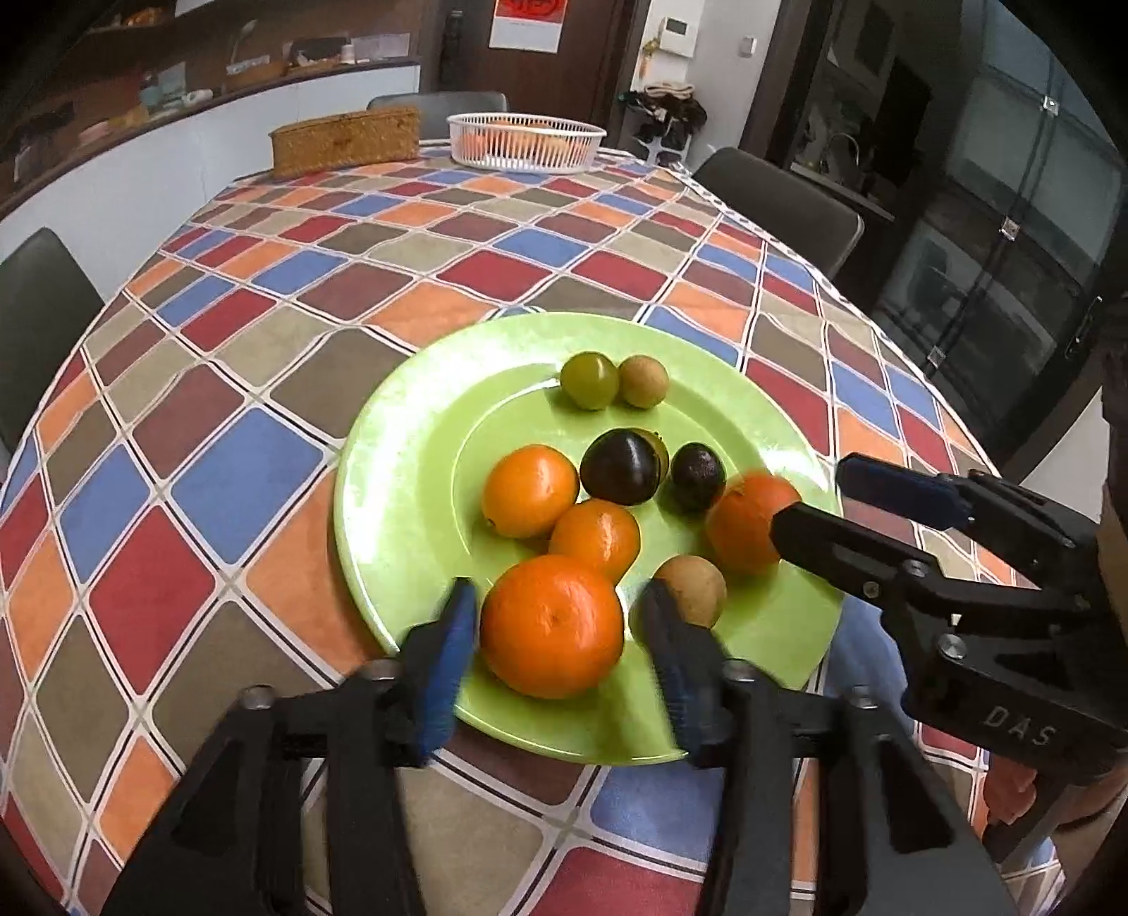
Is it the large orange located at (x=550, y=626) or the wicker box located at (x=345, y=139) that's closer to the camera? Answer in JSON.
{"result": "large orange"}
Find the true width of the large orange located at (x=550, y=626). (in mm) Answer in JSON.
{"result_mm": 36}
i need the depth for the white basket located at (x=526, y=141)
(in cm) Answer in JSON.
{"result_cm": 48.7}
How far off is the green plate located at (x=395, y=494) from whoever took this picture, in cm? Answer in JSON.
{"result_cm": 15.1}
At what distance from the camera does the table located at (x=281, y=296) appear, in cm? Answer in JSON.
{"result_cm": 25.0}
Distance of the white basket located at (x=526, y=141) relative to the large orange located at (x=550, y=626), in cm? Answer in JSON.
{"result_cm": 65.5}
